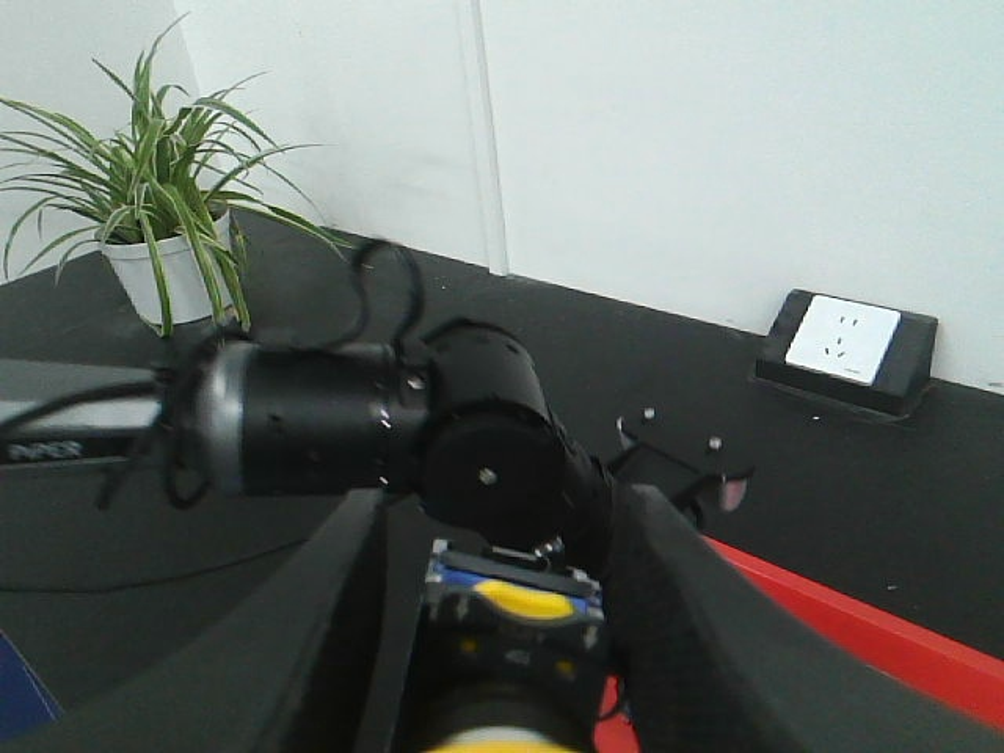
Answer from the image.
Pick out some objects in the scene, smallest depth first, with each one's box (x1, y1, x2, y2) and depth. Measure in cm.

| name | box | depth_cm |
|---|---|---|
| red tray | [596, 540, 1004, 753] | 48.7 |
| black power outlet box | [755, 290, 938, 417] | 74.9 |
| potted spider plant | [0, 19, 348, 336] | 99.9 |

